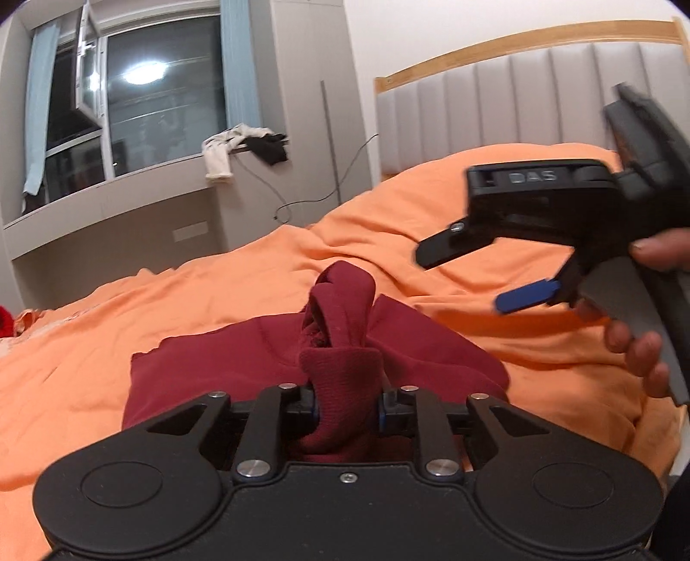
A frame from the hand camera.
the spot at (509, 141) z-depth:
0.90m
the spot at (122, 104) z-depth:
1.72m
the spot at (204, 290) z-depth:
0.51m
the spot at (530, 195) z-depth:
0.12m
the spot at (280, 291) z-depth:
0.45m
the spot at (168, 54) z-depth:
1.77m
